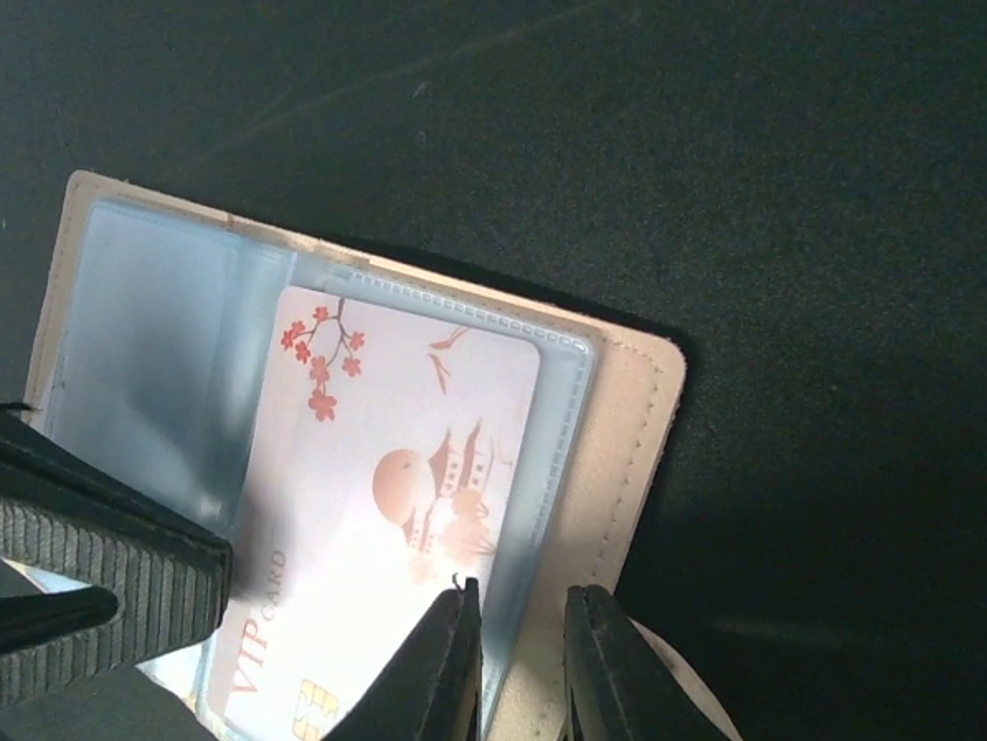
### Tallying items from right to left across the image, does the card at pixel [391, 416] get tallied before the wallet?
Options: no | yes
no

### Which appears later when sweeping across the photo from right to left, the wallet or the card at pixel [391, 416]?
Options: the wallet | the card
the card

